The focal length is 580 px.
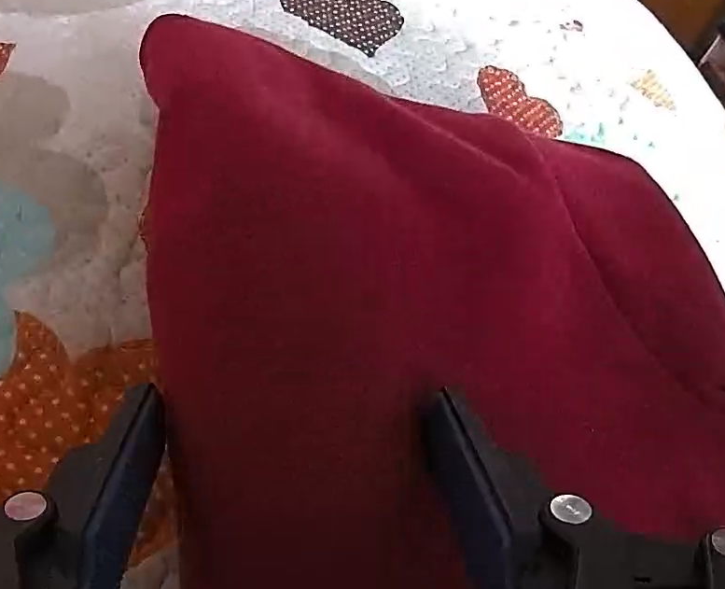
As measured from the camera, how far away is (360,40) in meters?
0.304

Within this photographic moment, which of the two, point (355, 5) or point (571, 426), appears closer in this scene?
point (571, 426)

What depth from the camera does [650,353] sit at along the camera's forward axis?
0.158 m

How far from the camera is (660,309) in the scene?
0.165 metres

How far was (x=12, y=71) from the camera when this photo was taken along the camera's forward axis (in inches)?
8.36

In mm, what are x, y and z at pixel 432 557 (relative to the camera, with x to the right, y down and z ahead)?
(15, 54, 109)

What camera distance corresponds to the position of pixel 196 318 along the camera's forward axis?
12.7 cm

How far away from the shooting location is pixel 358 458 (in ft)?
0.378

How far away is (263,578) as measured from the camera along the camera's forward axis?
10.3 cm

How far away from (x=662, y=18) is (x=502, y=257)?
282.3cm

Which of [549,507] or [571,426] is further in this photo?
[571,426]

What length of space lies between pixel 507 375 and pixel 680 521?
6.7 centimetres

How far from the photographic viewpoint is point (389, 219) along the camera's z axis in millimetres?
148

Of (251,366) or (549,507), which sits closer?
(549,507)

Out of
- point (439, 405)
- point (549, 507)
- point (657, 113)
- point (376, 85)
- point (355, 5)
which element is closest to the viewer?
point (549, 507)

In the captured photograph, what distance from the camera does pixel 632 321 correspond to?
16.3cm

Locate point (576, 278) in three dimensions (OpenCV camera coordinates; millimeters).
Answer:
(64, -4, 164)

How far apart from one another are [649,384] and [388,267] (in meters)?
0.086

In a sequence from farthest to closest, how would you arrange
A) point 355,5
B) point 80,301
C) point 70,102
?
point 355,5 → point 70,102 → point 80,301

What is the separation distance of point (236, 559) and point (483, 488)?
5.1 cm

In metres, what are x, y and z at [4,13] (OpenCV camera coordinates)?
(-0.186, -0.148, 0.233)
